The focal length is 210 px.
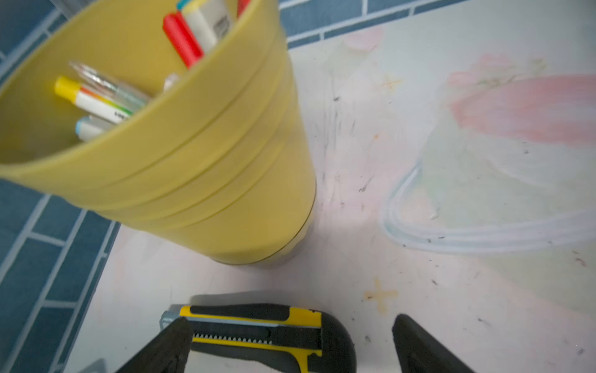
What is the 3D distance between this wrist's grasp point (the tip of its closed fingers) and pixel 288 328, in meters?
0.064

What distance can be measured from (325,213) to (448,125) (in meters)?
0.146

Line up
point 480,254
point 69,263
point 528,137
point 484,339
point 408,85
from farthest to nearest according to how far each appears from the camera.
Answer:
point 69,263 → point 408,85 → point 528,137 → point 480,254 → point 484,339

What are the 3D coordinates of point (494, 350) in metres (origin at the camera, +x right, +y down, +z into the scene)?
(0.128, 0.088, 0.130)

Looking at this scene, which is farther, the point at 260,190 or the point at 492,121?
the point at 492,121

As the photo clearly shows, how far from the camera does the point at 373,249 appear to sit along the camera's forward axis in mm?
172

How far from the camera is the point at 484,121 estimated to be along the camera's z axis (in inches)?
7.76

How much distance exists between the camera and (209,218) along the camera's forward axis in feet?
0.272

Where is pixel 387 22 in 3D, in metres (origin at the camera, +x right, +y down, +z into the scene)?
(0.141, -0.242, 0.305)

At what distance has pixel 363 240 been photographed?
178 mm

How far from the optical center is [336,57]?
0.977 ft

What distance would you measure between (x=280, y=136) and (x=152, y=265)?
0.220 metres

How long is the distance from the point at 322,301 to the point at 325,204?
8.0cm

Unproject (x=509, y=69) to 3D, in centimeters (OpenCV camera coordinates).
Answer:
(22.6, -12.6, 21.5)

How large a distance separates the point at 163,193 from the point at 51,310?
33.7 cm

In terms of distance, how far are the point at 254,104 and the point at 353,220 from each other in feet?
0.482

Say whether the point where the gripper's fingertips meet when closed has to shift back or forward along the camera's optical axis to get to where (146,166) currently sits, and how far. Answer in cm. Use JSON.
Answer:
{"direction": "back", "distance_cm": 3.8}

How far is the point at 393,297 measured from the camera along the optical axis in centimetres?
15.4

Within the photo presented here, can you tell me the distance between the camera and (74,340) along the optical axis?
0.267 metres

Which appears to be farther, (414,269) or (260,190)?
(414,269)

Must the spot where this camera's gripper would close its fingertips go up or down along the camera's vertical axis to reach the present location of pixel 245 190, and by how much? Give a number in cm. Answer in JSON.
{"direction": "up", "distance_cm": 5.4}

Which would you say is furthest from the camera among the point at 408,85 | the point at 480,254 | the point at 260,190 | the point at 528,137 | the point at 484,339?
the point at 408,85

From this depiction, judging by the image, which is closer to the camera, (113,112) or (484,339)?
(113,112)

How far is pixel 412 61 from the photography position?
0.838 feet

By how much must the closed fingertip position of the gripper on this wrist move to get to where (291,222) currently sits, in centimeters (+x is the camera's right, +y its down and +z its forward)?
(0.0, -3.8, 2.7)

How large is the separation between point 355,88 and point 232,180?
243mm

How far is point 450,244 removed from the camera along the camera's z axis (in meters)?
0.161
